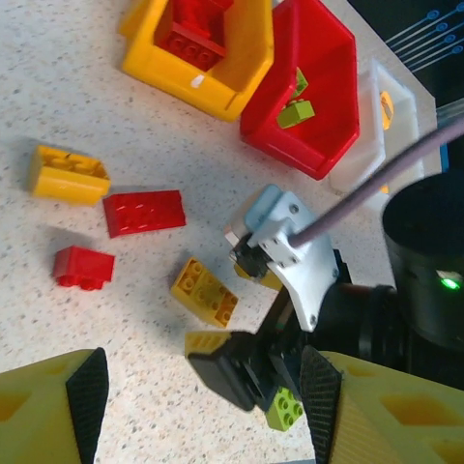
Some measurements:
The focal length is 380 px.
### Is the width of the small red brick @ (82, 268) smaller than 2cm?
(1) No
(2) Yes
(1)

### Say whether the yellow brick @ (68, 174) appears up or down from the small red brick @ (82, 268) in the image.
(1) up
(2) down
(1)

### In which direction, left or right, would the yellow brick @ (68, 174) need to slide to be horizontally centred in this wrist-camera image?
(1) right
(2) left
(1)

